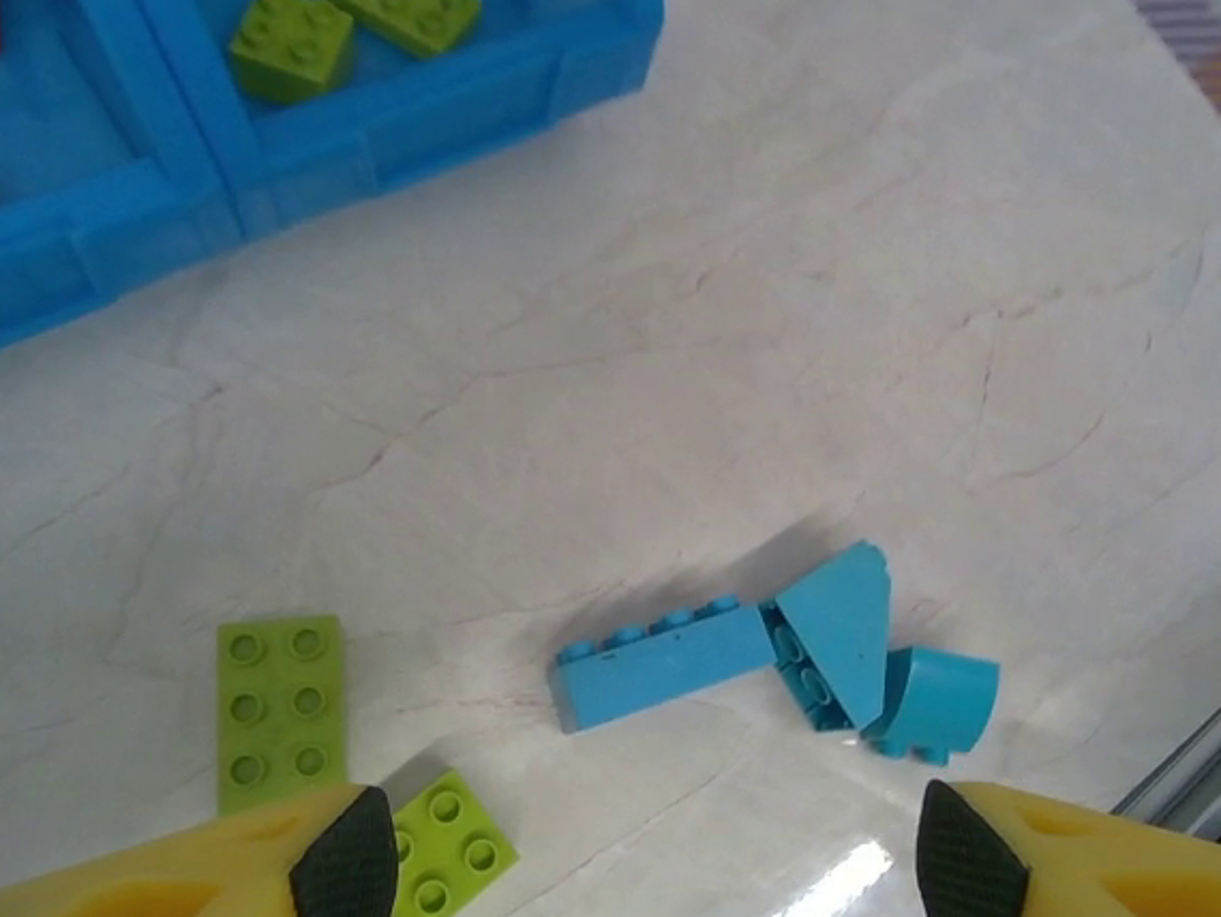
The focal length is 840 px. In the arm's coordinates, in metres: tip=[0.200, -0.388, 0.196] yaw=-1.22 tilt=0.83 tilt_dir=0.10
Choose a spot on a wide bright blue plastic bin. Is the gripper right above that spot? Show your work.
Wide bright blue plastic bin: at (545, 56)
Spot straight below the gripper: (499, 814)
Offset right in the image ≈ -0.004 m
Offset up in the image ≈ 0.227 m
Image right, in the arm's axes = (cos(yaw), sin(yaw)) = (cos(-1.22), sin(-1.22)) = (0.344, -0.939)
Image up, in the arm's axes = (-sin(yaw), cos(yaw)) = (0.939, 0.344)
Move = offset right × image right + offset up × image up = -0.004 × (0.344, -0.939) + 0.227 × (0.939, 0.344) = (0.212, 0.082) m
Goal = tip + move = (0.200, -0.388) + (0.212, 0.082) = (0.412, -0.306) m
Distance to move = √(0.212² + 0.082²) = 0.227 m
Lined up (within 0.02 m)? 0.227 ≥ 0.02, so no
